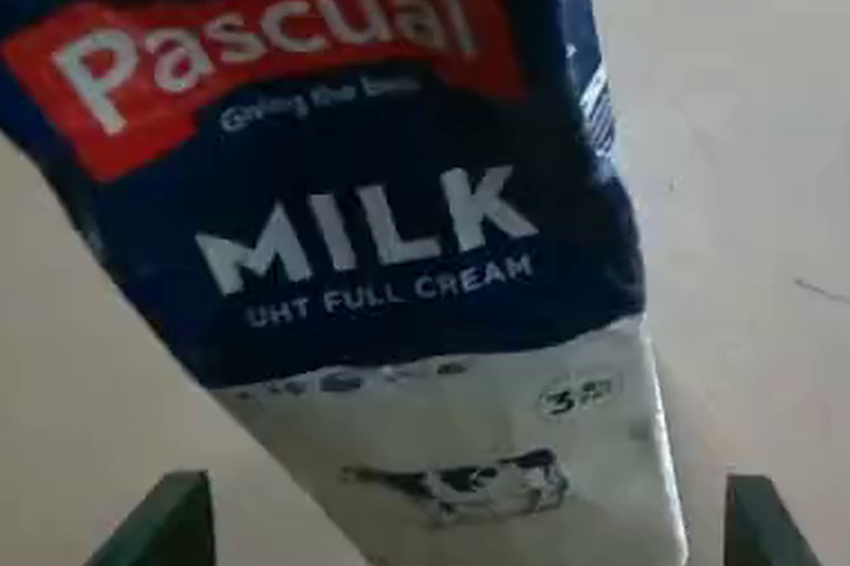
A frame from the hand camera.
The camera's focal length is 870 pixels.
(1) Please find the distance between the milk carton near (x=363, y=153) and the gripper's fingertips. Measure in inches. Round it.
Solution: Approx. 3 in
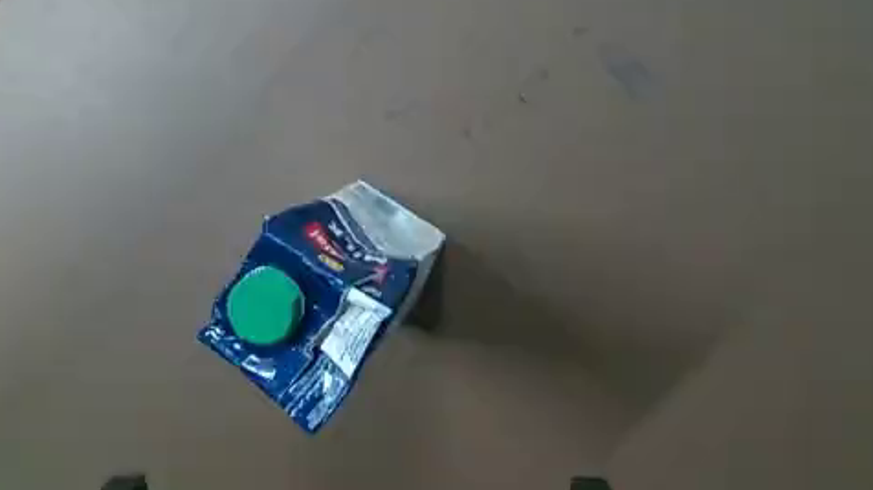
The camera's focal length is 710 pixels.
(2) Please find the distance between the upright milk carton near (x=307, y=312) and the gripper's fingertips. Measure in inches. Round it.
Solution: Approx. 6 in
